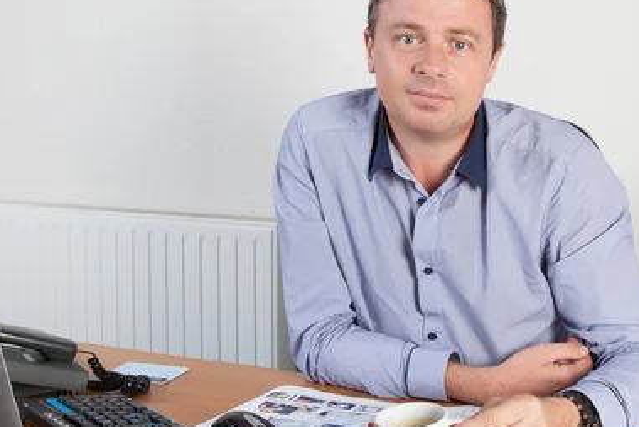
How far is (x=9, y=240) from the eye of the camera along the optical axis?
3074 millimetres

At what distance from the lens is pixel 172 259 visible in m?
2.82

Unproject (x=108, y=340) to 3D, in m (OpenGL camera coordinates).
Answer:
(-0.62, -0.37, -2.96)

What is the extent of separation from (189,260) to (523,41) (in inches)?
41.9

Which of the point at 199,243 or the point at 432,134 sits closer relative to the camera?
the point at 432,134

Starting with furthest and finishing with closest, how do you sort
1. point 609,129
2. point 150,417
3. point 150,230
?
point 150,230, point 609,129, point 150,417

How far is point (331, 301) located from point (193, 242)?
1122mm

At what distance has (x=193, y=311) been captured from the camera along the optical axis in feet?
9.25

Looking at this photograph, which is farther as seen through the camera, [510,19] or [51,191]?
[51,191]

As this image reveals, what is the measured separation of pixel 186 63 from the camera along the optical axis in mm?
2817

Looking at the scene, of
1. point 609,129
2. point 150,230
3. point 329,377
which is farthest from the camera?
point 150,230

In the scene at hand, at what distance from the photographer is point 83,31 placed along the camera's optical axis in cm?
298

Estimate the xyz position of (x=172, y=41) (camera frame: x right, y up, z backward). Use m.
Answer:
(-0.41, 0.49, -2.83)

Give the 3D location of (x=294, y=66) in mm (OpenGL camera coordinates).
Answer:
(-67, 385, -2659)

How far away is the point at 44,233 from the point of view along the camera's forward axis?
9.90 feet

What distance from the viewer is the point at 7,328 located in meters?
1.39

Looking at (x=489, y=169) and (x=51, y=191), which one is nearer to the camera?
(x=489, y=169)

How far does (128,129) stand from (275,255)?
628 mm

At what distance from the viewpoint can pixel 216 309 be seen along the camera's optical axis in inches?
110

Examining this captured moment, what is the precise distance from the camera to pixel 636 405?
1.28 metres

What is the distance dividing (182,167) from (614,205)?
4.88 feet

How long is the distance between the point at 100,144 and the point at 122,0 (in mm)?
427

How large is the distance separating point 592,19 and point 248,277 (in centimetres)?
108
